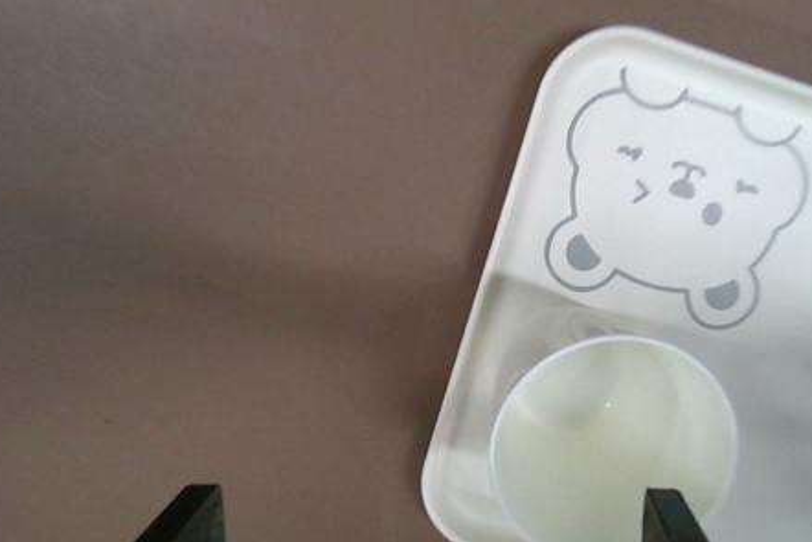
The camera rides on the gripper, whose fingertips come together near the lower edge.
Input: Say how far the tool tip is from the cup at column 610, row 454.
[A] 12.8 inches [B] 8.7 inches [C] 18.8 inches [D] 5.9 inches
Output: D
